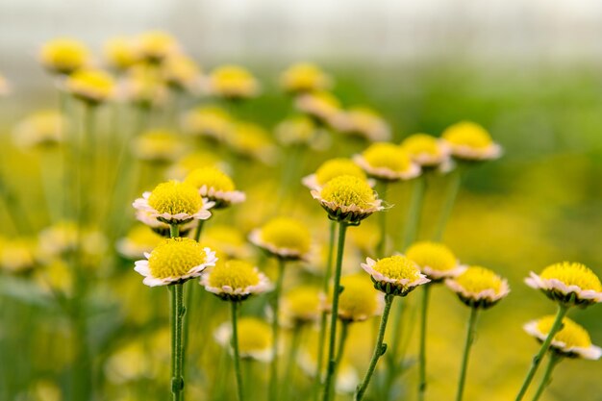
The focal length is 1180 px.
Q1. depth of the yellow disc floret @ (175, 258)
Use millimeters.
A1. 311 mm

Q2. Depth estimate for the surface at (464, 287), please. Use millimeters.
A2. 354 mm

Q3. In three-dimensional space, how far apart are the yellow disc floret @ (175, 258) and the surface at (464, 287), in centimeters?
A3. 9.4 cm

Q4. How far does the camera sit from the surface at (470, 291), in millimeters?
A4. 353 mm

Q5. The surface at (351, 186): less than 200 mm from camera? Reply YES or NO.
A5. NO

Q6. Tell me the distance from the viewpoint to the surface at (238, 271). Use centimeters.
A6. 34.6 cm

